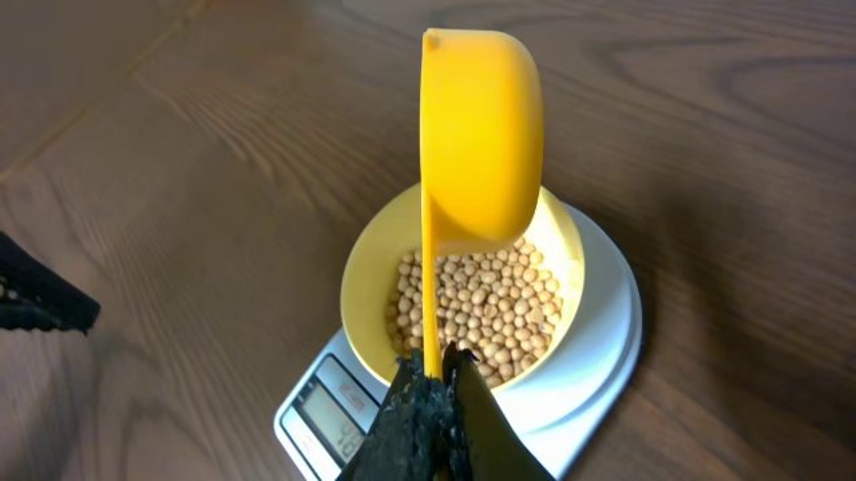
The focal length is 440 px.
Q1. How far is it, along the gripper's heading, from the fingertips to the white scale seen at column 328, row 409? Use a full sentence.
A1. Along the tool axis, the white scale seen at column 328, row 409 sits beyond the tool tip by 12.2 cm.

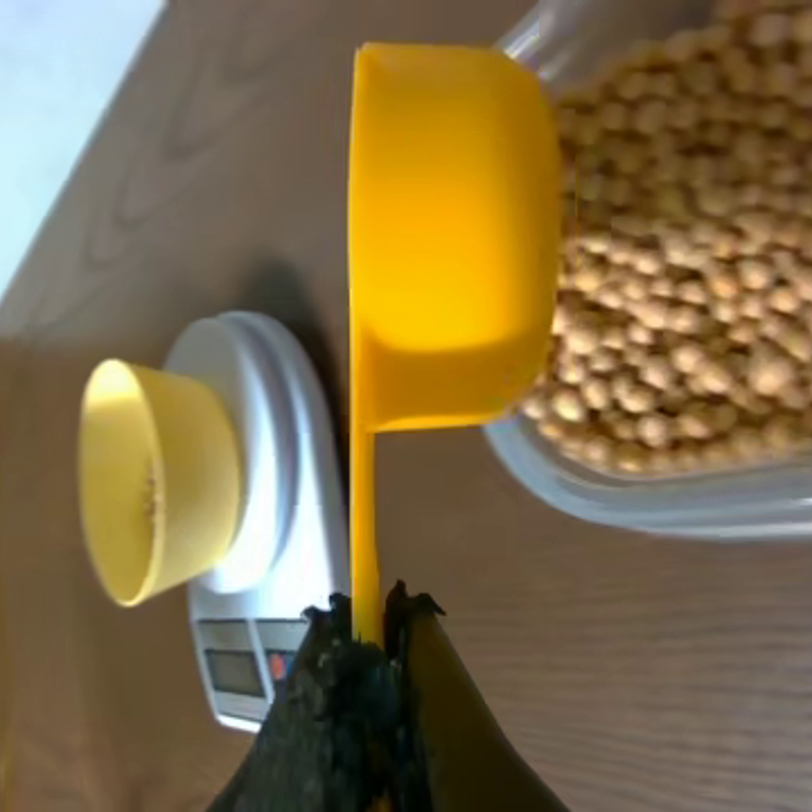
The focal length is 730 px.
Q2. How far is it, along the gripper's heading, from the fingertips to the pale yellow bowl seen at column 161, row 477? Use a full sentence.
A2. Along the tool axis, the pale yellow bowl seen at column 161, row 477 sits beyond the tool tip by 19.4 cm.

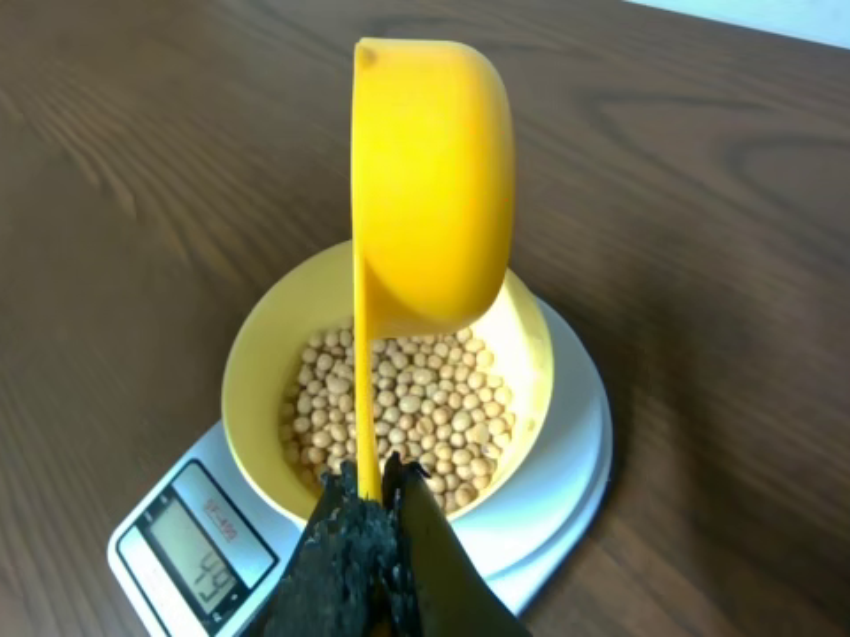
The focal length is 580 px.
Q3. How far is it, along the gripper's heading, from the fingertips to the white scale seen at column 204, row 542? Use a full sentence.
A3. Along the tool axis, the white scale seen at column 204, row 542 sits beyond the tool tip by 11.4 cm.

